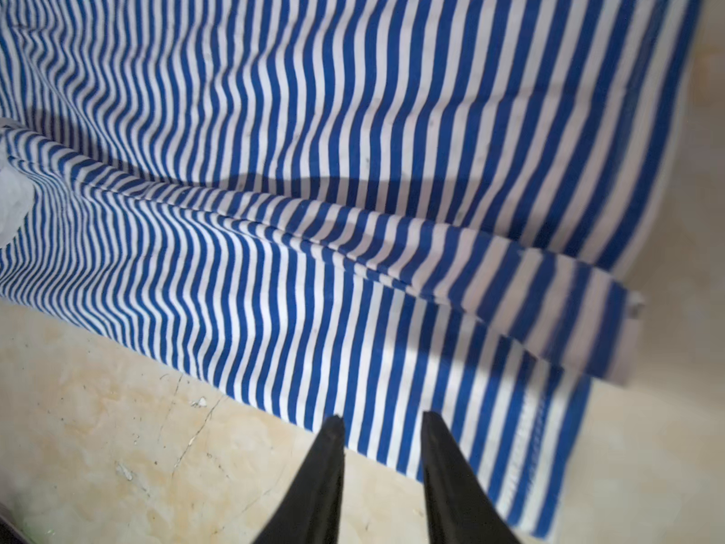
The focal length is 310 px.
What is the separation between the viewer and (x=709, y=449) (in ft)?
0.325

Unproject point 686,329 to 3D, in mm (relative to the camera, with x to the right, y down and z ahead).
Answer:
(110, 18, 97)

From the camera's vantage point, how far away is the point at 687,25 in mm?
85

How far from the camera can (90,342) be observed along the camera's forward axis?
24.1 cm

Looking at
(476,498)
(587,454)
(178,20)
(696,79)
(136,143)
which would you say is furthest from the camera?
(136,143)

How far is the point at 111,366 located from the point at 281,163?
202mm

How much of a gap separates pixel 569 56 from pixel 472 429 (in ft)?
0.454

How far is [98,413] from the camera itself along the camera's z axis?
0.252 metres

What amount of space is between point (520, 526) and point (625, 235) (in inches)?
4.78

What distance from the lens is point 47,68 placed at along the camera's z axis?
0.209 meters

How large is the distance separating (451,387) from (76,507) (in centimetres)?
36.1

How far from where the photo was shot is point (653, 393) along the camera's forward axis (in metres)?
0.103

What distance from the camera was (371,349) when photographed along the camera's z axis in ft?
0.478

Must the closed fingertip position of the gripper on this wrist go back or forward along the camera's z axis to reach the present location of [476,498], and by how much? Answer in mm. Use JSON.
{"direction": "back", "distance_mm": 33}

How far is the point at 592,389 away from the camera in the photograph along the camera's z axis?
0.365 feet

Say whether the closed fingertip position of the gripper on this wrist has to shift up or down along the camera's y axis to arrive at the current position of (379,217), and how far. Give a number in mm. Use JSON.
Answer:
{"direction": "up", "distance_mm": 70}

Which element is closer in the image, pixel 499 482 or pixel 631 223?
pixel 631 223

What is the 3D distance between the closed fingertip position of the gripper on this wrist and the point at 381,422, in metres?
0.057

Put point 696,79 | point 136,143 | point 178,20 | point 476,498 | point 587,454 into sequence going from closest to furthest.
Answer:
point 476,498 < point 696,79 < point 587,454 < point 178,20 < point 136,143

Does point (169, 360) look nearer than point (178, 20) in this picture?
No

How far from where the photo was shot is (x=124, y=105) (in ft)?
0.605

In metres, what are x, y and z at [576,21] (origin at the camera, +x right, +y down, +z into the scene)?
(0.071, -0.078, 0.095)

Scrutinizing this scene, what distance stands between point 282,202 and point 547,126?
111mm

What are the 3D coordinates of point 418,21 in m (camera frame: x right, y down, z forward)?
(0.022, -0.091, 0.115)

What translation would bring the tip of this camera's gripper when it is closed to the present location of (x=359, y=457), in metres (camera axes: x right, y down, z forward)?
(-0.006, 0.041, 0.064)

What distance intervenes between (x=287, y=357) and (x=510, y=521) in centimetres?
12.5

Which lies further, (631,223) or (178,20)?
(178,20)
